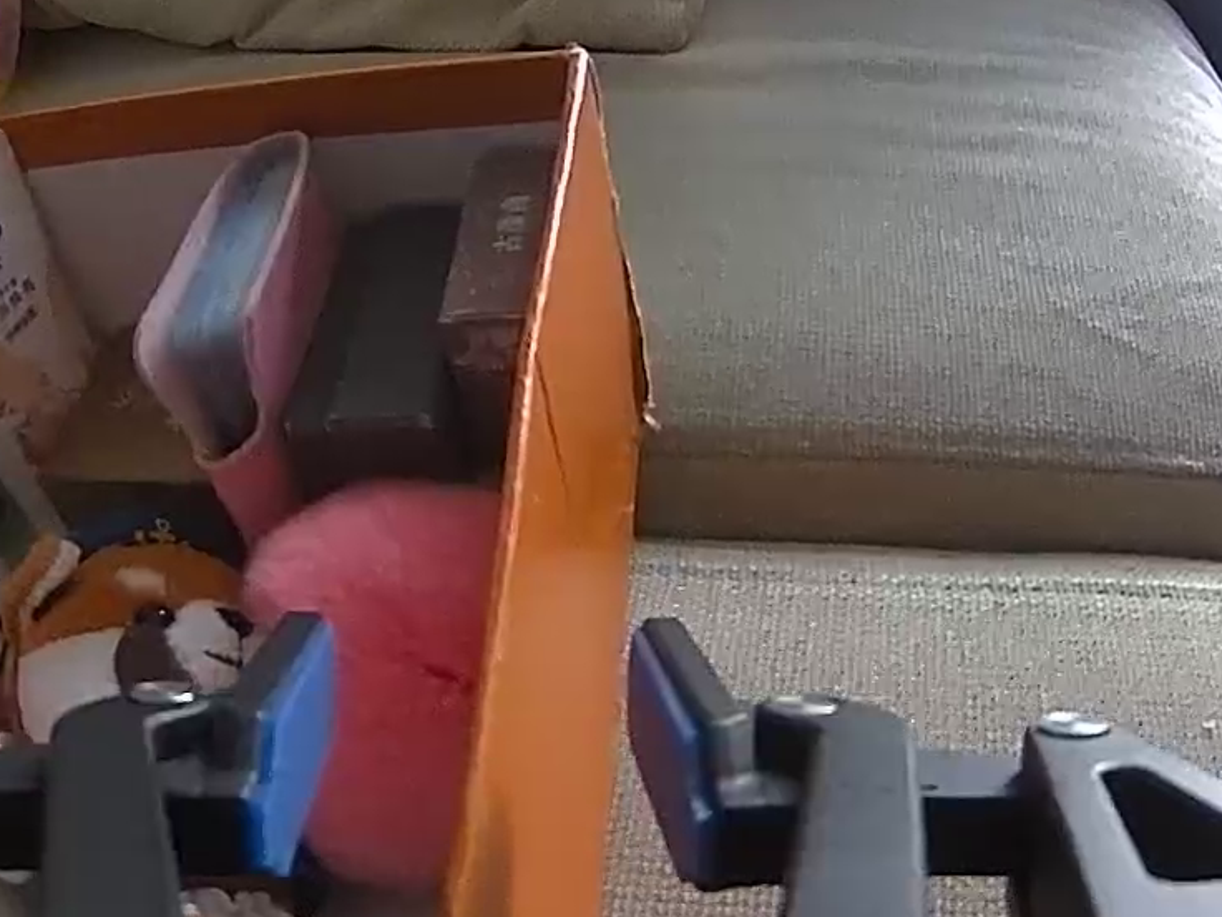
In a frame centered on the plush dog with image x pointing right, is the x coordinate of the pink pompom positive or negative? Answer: positive
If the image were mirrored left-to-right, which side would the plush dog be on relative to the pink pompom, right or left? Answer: right
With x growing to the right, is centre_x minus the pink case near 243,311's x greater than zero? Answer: yes
